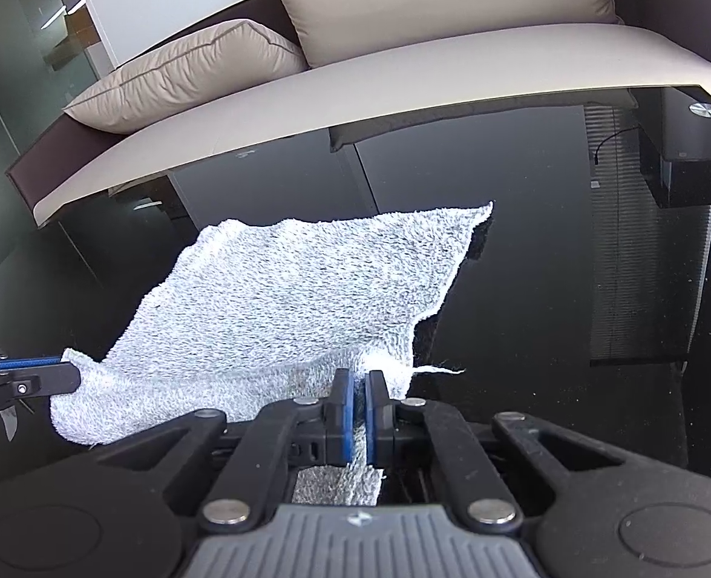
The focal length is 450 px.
From the viewpoint, the spot at column 660, row 14 is farther than the spot at column 532, row 342 by approximately 20.0 inches.
Comparing the spot at column 406, row 558 and the spot at column 393, row 13, the more distant object is the spot at column 393, row 13.
The direct distance between the spot at column 708, row 239 and the spot at column 423, row 68 works out to 28.2 inches.
The camera is separated from the spot at column 472, row 244 by 11.0 inches.
The distance of the spot at column 393, row 13 from the spot at column 406, row 558 is about 49.9 inches.
The z-distance from the camera to the spot at column 423, row 68 is 31.4 inches.
